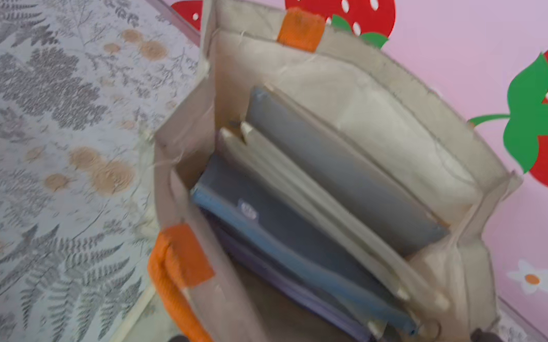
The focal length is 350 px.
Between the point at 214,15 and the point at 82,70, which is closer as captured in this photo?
the point at 214,15

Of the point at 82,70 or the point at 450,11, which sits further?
the point at 82,70

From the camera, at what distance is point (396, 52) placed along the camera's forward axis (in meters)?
0.415

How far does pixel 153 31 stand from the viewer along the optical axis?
60.5 cm

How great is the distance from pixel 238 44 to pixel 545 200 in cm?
39.2

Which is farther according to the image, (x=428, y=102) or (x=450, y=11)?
(x=450, y=11)

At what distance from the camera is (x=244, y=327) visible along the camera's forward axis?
0.245m

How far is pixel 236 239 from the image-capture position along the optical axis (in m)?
0.326

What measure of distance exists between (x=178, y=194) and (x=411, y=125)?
0.716 ft

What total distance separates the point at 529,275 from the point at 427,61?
32.1cm

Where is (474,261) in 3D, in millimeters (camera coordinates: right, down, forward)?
(154, 64, 247)

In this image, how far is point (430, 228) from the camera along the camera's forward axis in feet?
1.091

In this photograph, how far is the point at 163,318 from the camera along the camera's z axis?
15.51 inches

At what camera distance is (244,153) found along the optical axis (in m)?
0.331

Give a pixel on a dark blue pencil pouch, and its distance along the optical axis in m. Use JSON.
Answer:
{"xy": [298, 243], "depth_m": 0.292}

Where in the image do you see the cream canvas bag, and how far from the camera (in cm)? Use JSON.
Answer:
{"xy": [404, 108], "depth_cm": 32.6}

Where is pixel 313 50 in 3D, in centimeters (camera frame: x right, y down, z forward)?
(3.9, -10.8, 33.0)

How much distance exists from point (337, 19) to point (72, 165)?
0.369 m

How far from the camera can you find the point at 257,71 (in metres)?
0.338
